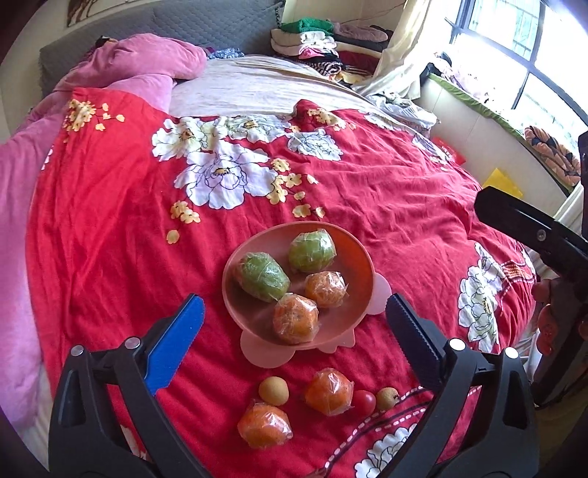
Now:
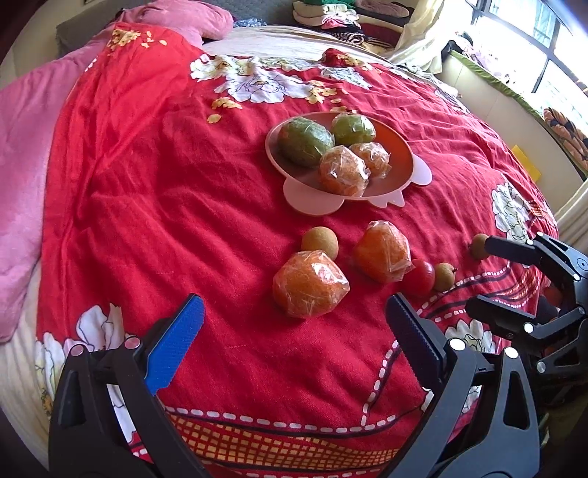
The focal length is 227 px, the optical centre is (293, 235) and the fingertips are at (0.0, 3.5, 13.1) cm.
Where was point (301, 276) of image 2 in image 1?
[255, 434]
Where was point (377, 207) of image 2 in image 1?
[326, 353]
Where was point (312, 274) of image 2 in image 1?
[263, 432]
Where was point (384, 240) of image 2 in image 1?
[325, 396]
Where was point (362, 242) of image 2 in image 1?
[308, 392]
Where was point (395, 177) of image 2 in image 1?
[352, 302]
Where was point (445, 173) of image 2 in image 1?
[410, 279]
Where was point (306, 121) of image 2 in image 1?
[260, 261]
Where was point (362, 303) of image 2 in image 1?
[311, 428]
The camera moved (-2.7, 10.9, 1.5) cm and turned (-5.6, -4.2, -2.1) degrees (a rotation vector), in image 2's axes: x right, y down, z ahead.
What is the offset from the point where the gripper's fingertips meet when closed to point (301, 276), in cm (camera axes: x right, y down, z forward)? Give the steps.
Same point in image 1: (255, 434)
Lens distortion: too large to triangulate
Depth by eye ≈ 11.5 cm
Right of the camera = (x − centre x) × depth ÷ focal length = (301 − 293) × 11.5 ÷ 227 = 0.4 cm
Down from the camera = (y − centre y) × depth ÷ focal length = (276 − 235) × 11.5 ÷ 227 = 2.1 cm
Offset = (right, down, depth) − fingertips = (0.4, 2.1, 11.5) − (0.0, 3.5, 13.1) = (0.4, -1.4, -1.6) cm
Between the fingers? maybe
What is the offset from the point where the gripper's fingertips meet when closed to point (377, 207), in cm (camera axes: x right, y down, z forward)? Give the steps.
Same point in image 1: (326, 353)
Lens distortion: too large to triangulate
Depth by eye ≈ 17.1 cm
Right of the camera ≈ 6.6 cm
Down from the camera ≈ -2.2 cm
Offset = (right, down, depth) − fingertips = (6.6, -2.2, 17.1) − (0.0, 3.5, 13.1) = (6.6, -5.7, 4.0) cm
Between the fingers? no
